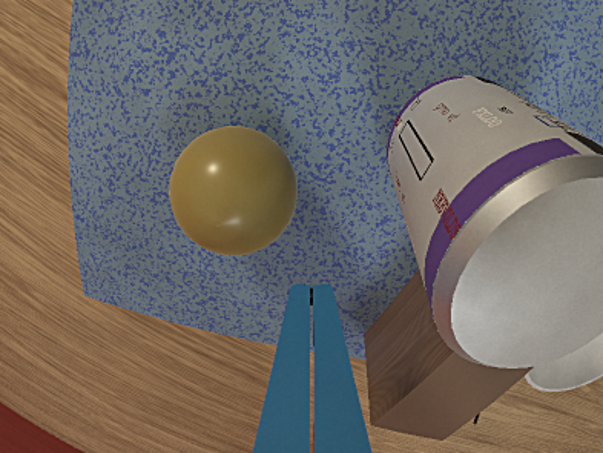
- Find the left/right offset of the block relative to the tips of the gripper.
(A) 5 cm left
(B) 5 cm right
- (B)
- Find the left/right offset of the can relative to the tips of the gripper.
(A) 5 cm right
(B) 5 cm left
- (A)
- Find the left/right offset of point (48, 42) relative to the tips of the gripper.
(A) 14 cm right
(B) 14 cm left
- (B)
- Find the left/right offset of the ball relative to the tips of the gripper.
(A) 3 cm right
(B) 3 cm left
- (B)
